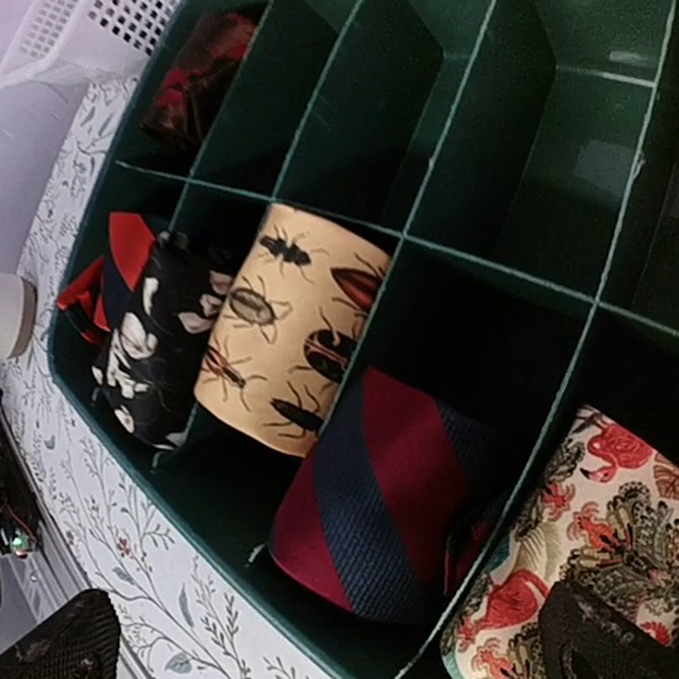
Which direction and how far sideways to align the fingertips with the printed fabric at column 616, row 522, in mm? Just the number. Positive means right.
+57
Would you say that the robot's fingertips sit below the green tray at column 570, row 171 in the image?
yes
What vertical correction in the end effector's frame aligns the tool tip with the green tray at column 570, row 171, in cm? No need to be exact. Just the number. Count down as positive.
-8
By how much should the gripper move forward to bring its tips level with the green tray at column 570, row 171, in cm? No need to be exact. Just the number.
13
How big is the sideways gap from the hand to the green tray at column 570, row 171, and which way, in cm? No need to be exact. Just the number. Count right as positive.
+10
